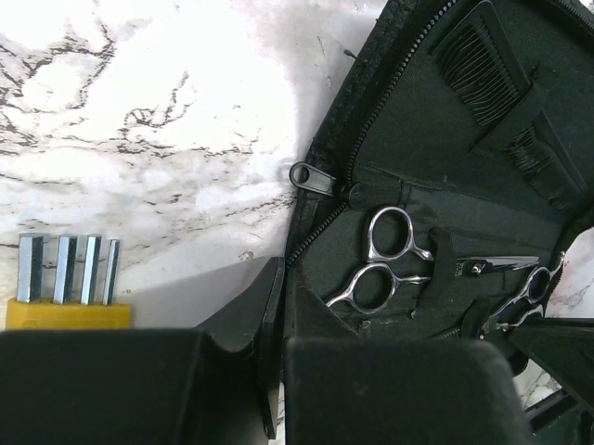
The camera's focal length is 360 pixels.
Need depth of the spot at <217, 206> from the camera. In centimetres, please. 13.7 centimetres.
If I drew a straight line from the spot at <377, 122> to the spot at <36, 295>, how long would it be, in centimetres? 13.5 centimetres.
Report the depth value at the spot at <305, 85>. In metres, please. 0.148 metres.
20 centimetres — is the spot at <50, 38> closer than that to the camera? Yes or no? Yes.
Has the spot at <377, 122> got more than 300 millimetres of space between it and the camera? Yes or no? No.
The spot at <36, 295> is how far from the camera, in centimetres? 10.8 centimetres.
